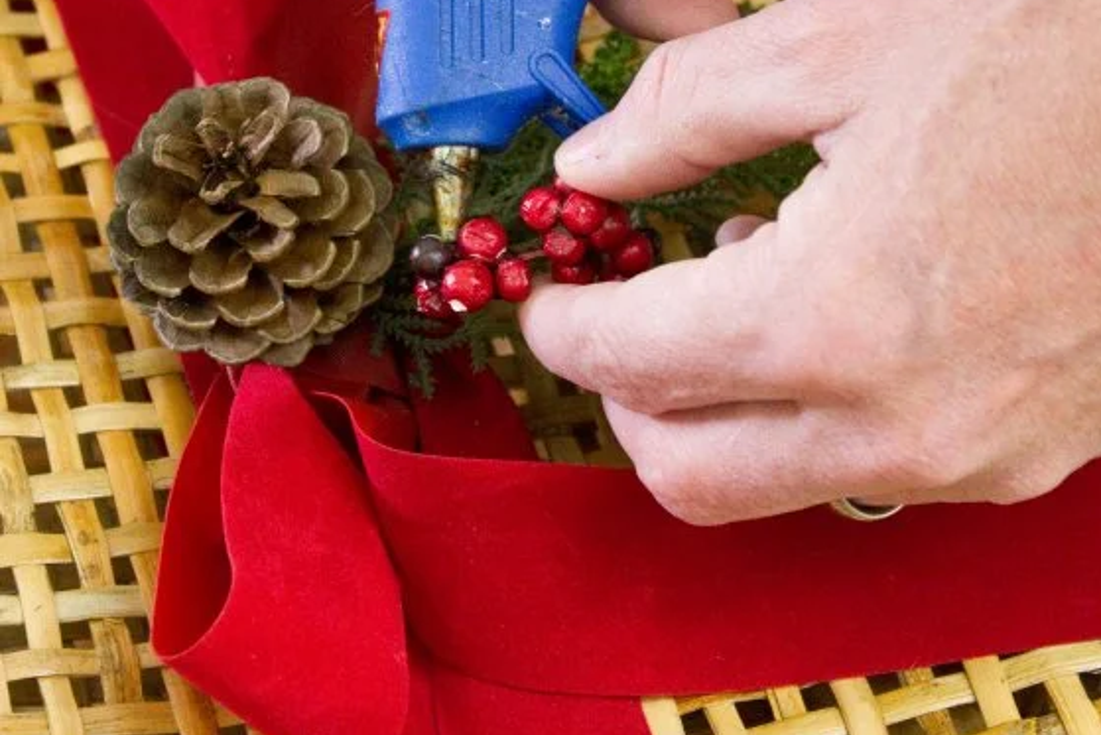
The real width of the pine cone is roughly 5 centimeters.
